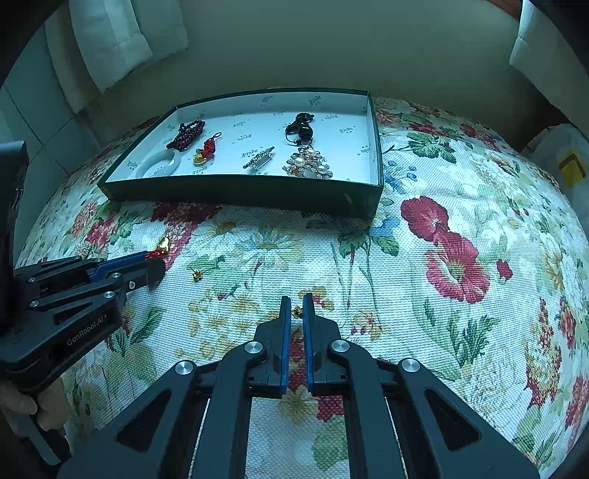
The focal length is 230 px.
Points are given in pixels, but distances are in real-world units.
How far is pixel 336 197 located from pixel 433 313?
0.104m

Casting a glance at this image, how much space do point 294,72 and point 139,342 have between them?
55.1 cm

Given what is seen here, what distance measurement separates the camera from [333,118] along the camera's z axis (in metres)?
0.266

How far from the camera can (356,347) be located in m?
0.076

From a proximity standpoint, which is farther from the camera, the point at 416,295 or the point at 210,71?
the point at 210,71

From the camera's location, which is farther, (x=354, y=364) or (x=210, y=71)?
(x=210, y=71)

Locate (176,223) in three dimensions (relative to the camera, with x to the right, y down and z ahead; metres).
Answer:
(-0.112, -0.022, 0.188)

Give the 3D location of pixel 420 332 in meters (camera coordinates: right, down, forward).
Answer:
(0.077, 0.053, 0.118)

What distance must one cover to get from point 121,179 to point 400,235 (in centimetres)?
34.9

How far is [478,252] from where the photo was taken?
0.142m

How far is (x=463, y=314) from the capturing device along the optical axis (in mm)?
119

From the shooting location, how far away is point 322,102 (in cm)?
27.5

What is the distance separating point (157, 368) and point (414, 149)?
1.061 ft

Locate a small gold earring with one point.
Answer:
(297, 313)

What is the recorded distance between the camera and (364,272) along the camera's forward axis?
0.146 metres

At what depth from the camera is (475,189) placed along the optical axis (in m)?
0.180

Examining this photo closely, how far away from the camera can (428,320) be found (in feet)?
0.400

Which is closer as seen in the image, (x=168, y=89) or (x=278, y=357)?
(x=278, y=357)
